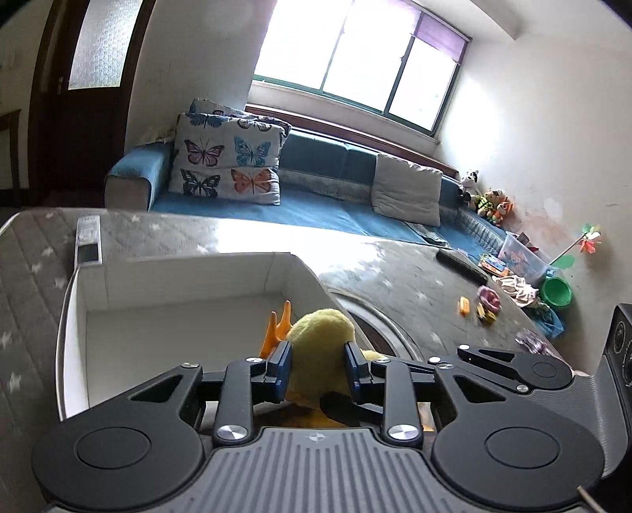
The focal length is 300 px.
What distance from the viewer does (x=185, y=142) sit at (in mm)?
1320

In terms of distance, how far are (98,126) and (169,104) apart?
601mm

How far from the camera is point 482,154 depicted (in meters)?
2.24

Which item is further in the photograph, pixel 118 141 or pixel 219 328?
pixel 118 141

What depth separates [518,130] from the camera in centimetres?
184.1

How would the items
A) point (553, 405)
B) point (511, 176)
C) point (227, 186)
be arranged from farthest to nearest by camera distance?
1. point (511, 176)
2. point (227, 186)
3. point (553, 405)

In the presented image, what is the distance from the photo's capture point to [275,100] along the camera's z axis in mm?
2106

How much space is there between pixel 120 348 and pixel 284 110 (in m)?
2.42

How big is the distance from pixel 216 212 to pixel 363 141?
4.966 feet

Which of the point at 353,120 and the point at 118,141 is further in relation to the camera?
the point at 353,120

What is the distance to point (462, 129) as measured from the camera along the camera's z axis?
243.8 centimetres

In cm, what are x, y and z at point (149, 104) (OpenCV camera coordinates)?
(-105.0, -107.8, 137.2)

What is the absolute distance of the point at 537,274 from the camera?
5.194 feet

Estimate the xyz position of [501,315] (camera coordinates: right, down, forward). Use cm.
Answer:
(42.2, 8.9, 58.2)

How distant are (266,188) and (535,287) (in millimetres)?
1844

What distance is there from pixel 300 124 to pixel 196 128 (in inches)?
36.87

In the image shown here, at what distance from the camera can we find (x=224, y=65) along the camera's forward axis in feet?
4.61

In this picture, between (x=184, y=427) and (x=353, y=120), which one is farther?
(x=353, y=120)

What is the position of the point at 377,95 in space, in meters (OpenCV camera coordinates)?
(0.575, -1.787, 2.445)

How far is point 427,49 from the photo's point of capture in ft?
7.18

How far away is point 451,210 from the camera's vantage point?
2.31m

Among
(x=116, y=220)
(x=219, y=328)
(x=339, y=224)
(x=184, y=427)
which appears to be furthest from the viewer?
(x=339, y=224)

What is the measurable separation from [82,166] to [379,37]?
277.5 centimetres
